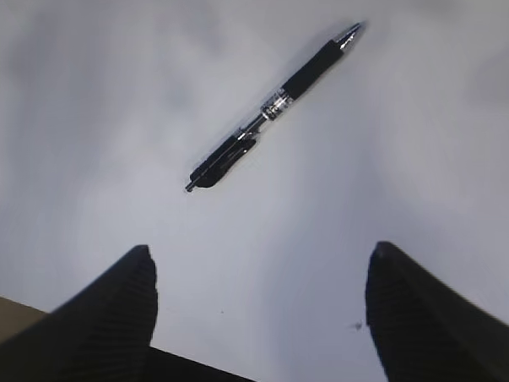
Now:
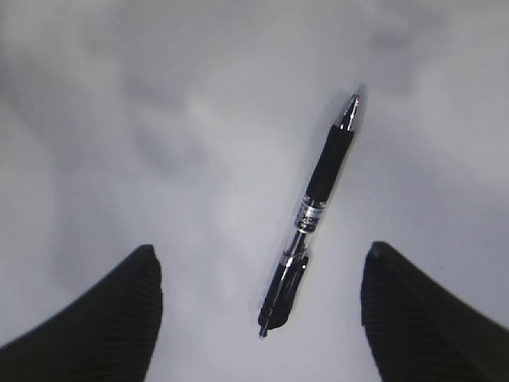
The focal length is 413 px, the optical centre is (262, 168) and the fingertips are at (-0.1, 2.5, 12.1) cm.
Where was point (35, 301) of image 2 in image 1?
out of view
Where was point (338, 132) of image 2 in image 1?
[331, 48]
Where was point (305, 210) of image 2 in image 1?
[276, 99]
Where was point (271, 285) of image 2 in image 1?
[215, 151]
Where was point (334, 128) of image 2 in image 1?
[330, 43]
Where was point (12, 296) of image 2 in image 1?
out of view
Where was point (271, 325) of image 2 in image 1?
[200, 184]
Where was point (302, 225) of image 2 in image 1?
[267, 110]
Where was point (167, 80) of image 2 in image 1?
out of view
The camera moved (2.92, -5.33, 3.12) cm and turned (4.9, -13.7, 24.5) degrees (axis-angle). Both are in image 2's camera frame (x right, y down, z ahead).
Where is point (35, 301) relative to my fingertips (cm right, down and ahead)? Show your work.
Same point in image 1: out of view, so can't triangulate
Depth ≈ 30.1 cm
Right of the camera ≈ -16.4 cm
Down from the camera ≈ 9.6 cm
From the fingertips = (right, down, depth) - fingertips = (-16.4, 9.6, 30.1) - (-0.1, 2.5, 12.1) = (-16.3, 7.1, 18.0) cm
Between the fingers? no
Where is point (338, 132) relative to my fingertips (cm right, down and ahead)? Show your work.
Same point in image 1: (331, 48)
Lens distortion: small
Without the rotation = (331, 48) rotated by (-4.9, 13.7, -24.5) degrees = (380, 40)
Shift in y = 40 - 132 = -92 px
Pixels from centre = 40 - 168 = -128 px
Depth = (focal length * move down - pixels from centre * move ahead) / shift = (413 * (-5.33) - (-128) * 3.12) / (-92) = (-2201.29 - (-399.36)) / (-92) = -1801.93 / (-92) = 19.6 cm
Right of the camera = (x - centre x) * depth / focal length = (338 - 262) * 19.6 / 413 = 3.6 cm
Down from the camera = (y - centre y) * depth / focal length = (132 - 168) * 19.6 / 413 = -1.7 cm
From the fingertips = (right, down, depth) - fingertips = (3.6, -1.7, 19.6) - (-0.1, 2.5, 12.1) = (3.7, -4.2, 7.5) cm
Between the fingers? no
